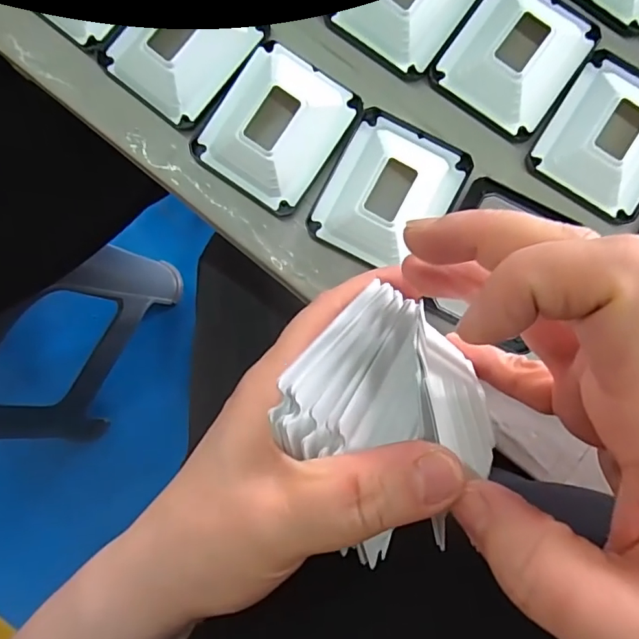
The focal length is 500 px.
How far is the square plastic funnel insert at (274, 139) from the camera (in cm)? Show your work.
Edges: (314, 68), (235, 186)
Physical span ≈ 7.7 cm
Span in the image = √((314 - 235)² + (186 - 68)²) = 142 px
Distance from the camera = focal length × physical span / span in the image = 500 × 7.7 / 142 = 27.1 cm
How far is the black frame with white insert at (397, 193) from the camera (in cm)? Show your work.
Edges: (424, 135), (357, 258)
Physical span ≈ 7.6 cm
Span in the image = √((424 - 357)² + (258 - 135)²) = 140 px
Distance from the camera = focal length × physical span / span in the image = 500 × 7.6 / 140 = 27.1 cm
